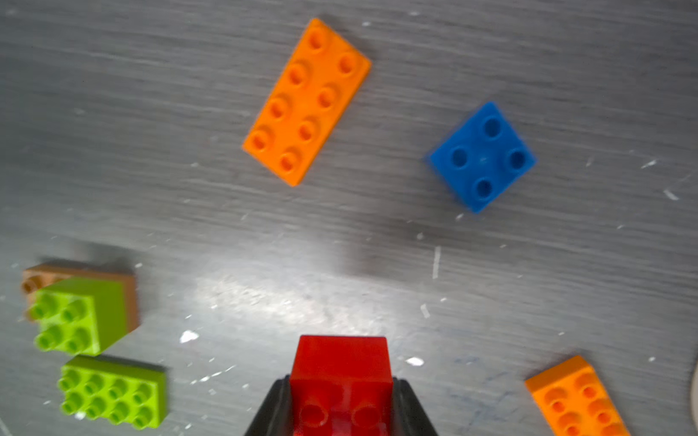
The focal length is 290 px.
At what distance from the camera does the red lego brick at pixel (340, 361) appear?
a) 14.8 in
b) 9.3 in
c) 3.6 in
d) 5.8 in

c) 3.6 in

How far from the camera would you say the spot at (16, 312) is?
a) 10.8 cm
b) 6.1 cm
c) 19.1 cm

c) 19.1 cm

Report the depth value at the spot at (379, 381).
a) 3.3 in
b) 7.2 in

a) 3.3 in

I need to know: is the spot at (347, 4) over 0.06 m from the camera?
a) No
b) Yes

b) Yes

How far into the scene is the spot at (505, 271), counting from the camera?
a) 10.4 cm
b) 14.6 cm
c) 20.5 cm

b) 14.6 cm

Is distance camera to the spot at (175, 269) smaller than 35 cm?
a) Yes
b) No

a) Yes

